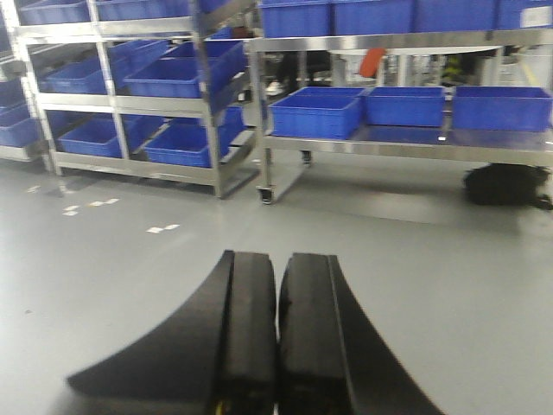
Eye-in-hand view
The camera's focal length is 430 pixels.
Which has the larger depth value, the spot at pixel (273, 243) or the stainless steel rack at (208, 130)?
the stainless steel rack at (208, 130)
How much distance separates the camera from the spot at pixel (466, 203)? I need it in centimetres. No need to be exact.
215 centimetres
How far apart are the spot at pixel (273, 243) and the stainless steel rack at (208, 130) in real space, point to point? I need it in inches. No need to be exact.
29 inches
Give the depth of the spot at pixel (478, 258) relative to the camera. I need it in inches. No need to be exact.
68 inches
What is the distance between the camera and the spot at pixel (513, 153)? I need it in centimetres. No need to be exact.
180 centimetres
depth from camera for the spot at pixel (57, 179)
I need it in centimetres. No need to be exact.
280 centimetres
